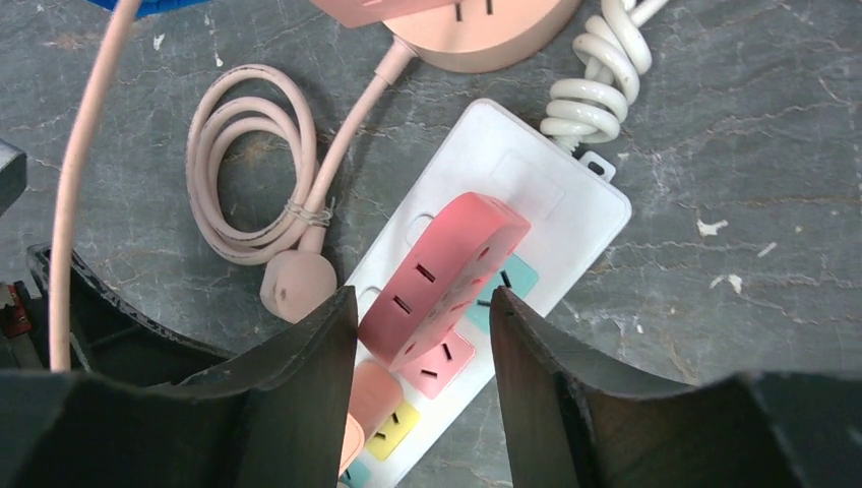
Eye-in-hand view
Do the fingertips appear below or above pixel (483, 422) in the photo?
above

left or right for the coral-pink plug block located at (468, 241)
right

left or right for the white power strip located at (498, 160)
right

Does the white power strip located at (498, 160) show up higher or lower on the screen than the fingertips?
higher

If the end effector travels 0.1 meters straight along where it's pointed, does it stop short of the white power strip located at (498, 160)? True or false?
false

